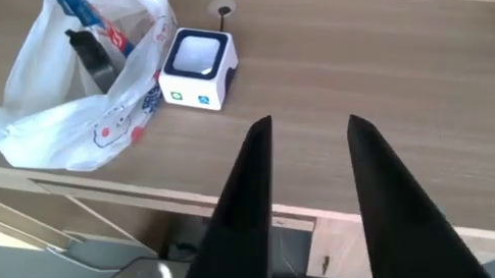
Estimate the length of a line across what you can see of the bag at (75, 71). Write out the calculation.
Real size: about 21.2 cm
Edge pixels: (22, 46), (154, 109)
Apparent size = sqrt((154 - 22)^2 + (109 - 46)^2) = 146 px
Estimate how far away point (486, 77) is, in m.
0.555
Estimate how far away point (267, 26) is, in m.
0.618
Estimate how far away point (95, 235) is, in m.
1.118
